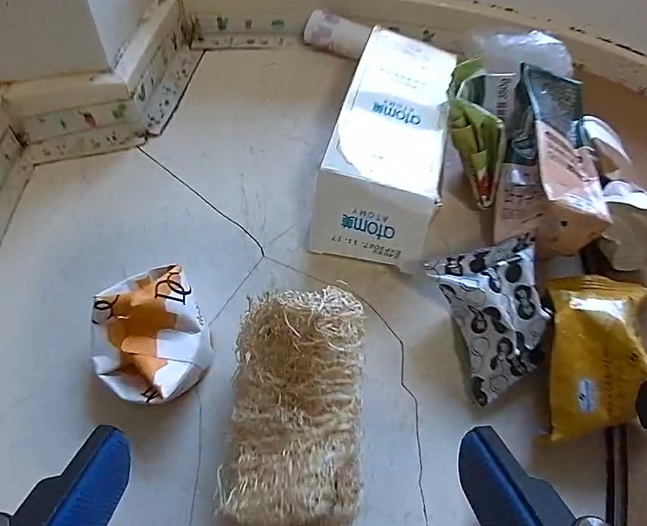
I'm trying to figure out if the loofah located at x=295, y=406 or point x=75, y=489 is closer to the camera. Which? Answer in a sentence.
That's point x=75, y=489.
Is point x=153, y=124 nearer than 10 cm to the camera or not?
no
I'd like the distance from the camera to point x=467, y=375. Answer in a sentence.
The camera is 19.2 cm from point x=467, y=375.
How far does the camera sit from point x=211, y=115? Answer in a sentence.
It's about 26.2 cm away.
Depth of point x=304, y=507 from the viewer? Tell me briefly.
Roughly 11.8 cm.
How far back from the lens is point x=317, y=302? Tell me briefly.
Roughly 15.2 cm from the viewpoint.
